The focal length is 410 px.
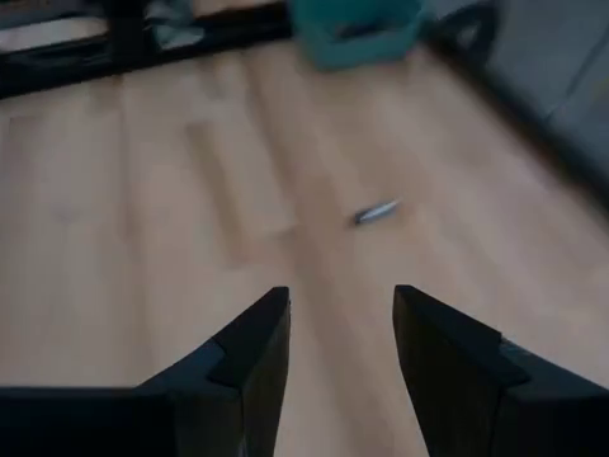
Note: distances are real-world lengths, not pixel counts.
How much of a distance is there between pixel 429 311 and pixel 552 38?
256.0 cm

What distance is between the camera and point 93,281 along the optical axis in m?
0.331

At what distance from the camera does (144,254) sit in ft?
1.138

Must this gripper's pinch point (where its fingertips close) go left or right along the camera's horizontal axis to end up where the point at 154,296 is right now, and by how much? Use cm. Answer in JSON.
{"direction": "left", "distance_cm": 12.7}

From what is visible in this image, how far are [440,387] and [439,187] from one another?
1.085ft

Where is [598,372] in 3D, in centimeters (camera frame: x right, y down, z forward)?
(19.8, 9.7, 27.9)

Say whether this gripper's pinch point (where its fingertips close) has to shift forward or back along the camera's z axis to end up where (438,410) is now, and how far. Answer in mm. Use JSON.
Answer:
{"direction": "back", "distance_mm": 31}

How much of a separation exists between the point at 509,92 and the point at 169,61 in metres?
0.409

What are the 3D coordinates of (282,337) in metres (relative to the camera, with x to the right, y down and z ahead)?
(-0.005, 0.023, 0.088)

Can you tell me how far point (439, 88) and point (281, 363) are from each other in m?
0.464

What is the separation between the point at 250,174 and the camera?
0.402 meters

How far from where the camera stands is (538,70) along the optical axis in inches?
76.24

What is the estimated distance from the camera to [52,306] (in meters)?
0.318

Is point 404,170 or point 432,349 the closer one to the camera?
point 432,349

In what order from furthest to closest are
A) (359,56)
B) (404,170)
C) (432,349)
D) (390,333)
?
(359,56), (404,170), (390,333), (432,349)

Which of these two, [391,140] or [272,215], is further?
[391,140]

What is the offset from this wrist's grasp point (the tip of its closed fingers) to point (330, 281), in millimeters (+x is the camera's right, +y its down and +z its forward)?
(12, 22, 218)

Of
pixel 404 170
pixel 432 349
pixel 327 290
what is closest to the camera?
pixel 432 349

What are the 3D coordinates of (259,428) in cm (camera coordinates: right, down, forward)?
(-0.8, 3.4, 7.0)

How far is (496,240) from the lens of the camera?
34.7 centimetres

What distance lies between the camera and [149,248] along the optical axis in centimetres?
35.1

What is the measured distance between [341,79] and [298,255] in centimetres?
25.7

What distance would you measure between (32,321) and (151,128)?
23.1 cm

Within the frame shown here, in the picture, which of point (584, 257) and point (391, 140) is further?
point (391, 140)

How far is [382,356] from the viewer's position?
289 mm

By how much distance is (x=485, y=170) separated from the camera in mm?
398

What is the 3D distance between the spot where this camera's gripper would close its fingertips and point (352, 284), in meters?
0.219
